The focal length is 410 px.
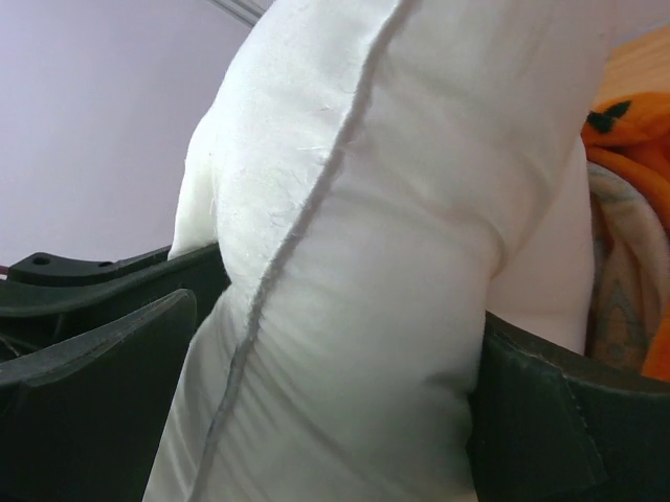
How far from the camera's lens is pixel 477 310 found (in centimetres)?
10.2

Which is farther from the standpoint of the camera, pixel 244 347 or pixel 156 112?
pixel 156 112

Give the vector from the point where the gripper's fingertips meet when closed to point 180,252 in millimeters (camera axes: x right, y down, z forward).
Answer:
(-63, -18, 38)

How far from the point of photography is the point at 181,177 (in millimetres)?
736

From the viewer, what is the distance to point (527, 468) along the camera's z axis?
0.084 m

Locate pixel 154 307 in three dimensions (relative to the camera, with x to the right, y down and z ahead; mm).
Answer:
(-54, 18, 124)

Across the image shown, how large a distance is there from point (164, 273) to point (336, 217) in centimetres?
10.5

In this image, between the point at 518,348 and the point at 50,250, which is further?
the point at 50,250

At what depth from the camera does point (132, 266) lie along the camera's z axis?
0.636 ft

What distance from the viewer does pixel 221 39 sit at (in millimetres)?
744

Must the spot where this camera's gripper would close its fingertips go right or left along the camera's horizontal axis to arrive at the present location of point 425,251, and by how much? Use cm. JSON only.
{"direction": "right", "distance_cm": 2.9}

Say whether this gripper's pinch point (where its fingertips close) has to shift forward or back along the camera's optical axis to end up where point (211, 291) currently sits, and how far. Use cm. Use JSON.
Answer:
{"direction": "forward", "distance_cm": 2.8}

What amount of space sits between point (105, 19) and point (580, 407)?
0.853m

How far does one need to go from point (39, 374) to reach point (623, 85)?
571mm

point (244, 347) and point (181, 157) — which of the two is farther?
point (181, 157)

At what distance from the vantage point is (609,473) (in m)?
0.063

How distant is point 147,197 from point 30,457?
71.6 centimetres

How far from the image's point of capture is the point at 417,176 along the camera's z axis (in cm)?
9.9

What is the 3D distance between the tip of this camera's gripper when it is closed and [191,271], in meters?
0.060

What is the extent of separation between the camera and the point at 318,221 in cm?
9.9

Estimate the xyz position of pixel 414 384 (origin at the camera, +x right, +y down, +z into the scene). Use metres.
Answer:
(0.020, 0.033, 0.098)

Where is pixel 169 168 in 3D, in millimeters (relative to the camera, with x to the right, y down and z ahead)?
(-293, -143, 729)

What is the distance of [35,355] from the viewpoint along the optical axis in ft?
0.293

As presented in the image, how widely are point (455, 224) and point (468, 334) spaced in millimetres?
28

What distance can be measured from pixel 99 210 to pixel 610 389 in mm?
779
